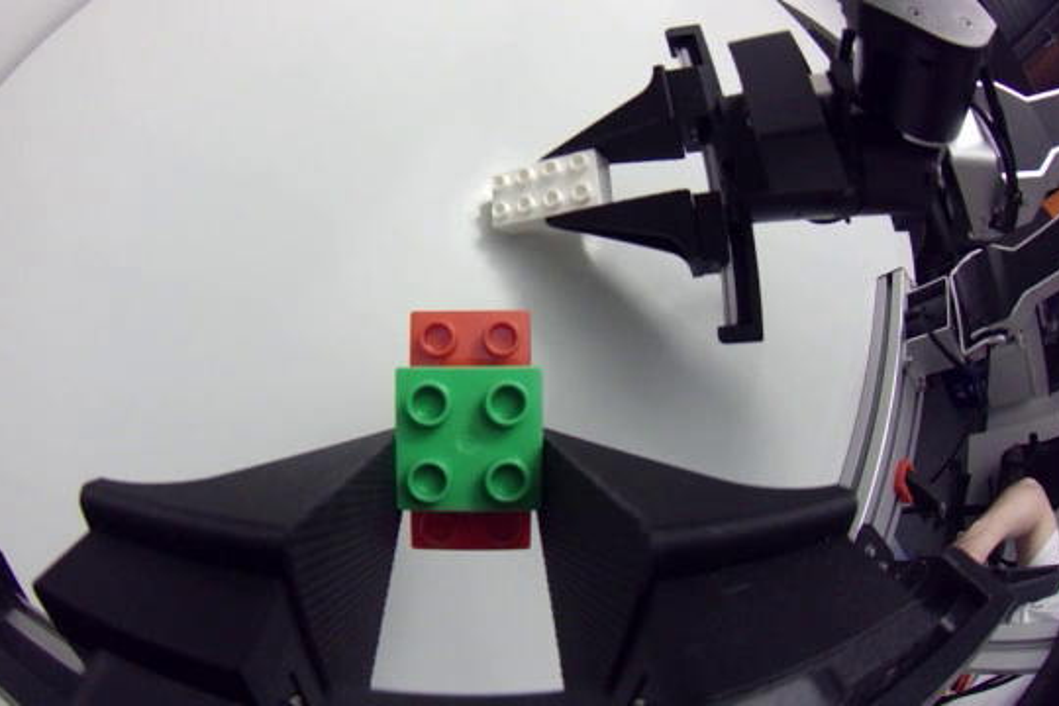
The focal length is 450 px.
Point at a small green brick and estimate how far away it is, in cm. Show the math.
Location: (467, 408)
Edges: (397, 439), (542, 439)
Span in the image = 542 - 397 = 145 px
Actual span ≈ 3.2 cm
Depth = focal length × actual span / span in the image = 450 × 3.2 / 145 = 9.9 cm
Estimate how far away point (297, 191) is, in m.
0.238
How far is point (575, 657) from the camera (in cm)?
5.7
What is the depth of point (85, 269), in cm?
20.2
